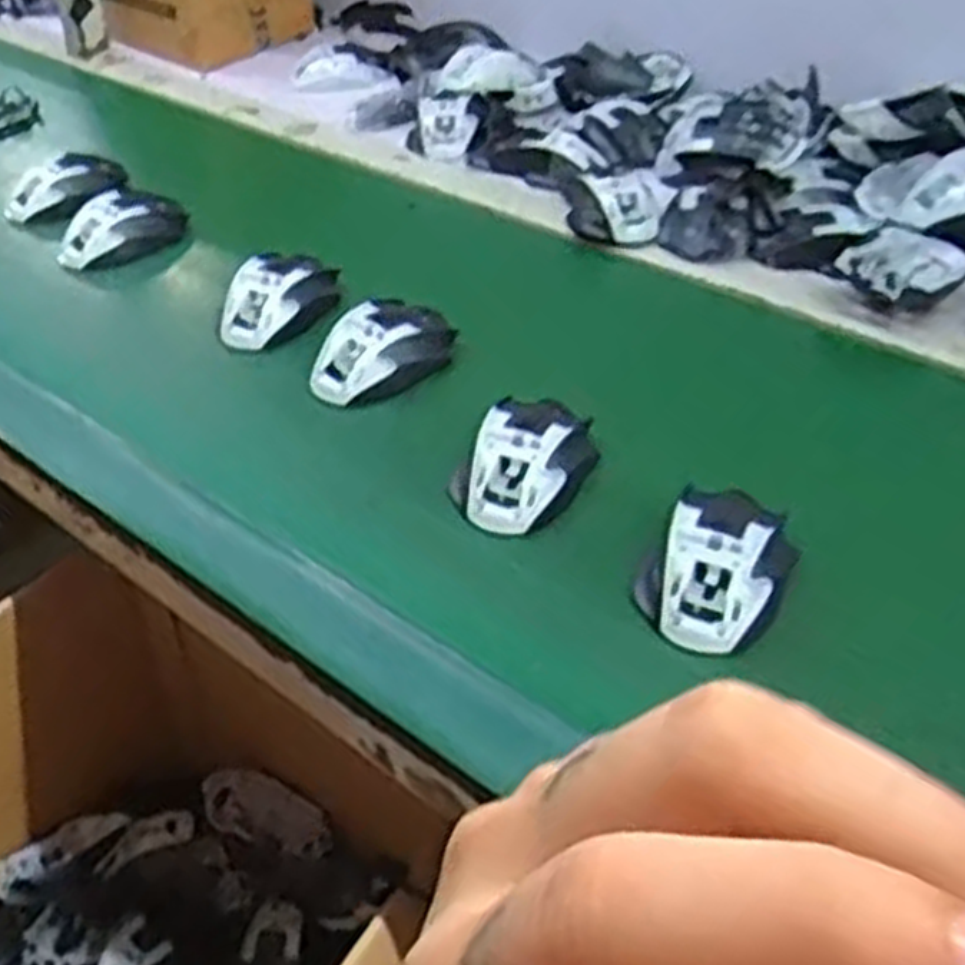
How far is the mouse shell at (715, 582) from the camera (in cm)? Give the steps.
Endpoints: (753, 498), (676, 649)
Physical size ≈ 9.4 cm
Apparent size = √((753 - 676)² + (649 - 498)²) = 169 px
Focal length ≈ 1130 px
Distance from the camera = focal length × physical size / apparent size = 1130 × 9.4 / 169 = 62.9 cm
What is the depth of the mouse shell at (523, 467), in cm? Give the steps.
Endpoints: (561, 404), (485, 534)
Physical size ≈ 9.4 cm
Apparent size = √((561 - 485)² + (534 - 404)²) = 151 px
Distance from the camera = focal length × physical size / apparent size = 1130 × 9.4 / 151 = 70.3 cm
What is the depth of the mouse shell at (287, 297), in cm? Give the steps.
Endpoints: (223, 302), (339, 302)
Physical size ≈ 9.0 cm
Apparent size = 339 - 223 = 116 px
Distance from the camera = focal length × physical size / apparent size = 1130 × 9.0 / 116 = 87.7 cm
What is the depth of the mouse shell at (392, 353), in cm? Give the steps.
Endpoints: (310, 391), (444, 317)
Physical size ≈ 11.0 cm
Apparent size = √((444 - 310)² + (391 - 317)²) = 153 px
Distance from the camera = focal length × physical size / apparent size = 1130 × 11.0 / 153 = 81.2 cm
